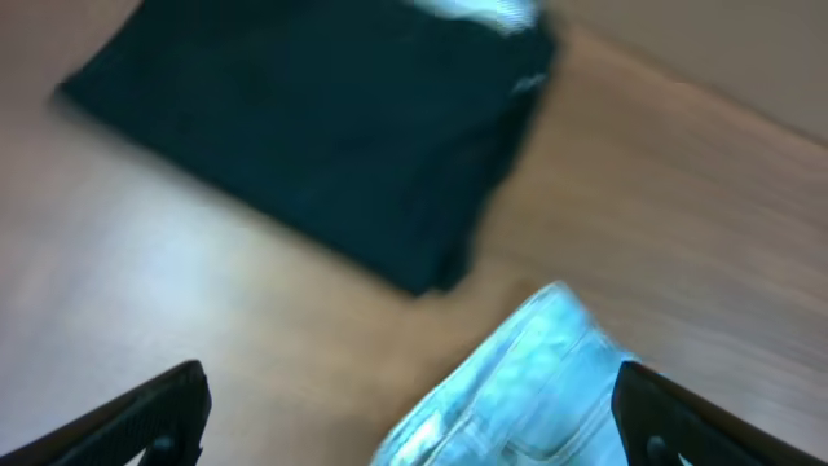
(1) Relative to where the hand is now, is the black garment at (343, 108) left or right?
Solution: Left.
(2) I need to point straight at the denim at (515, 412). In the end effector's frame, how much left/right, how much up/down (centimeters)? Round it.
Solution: 7cm right, 17cm down.
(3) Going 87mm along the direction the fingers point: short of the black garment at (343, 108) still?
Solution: Yep.
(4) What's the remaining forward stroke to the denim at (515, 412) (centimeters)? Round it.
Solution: ~14cm.
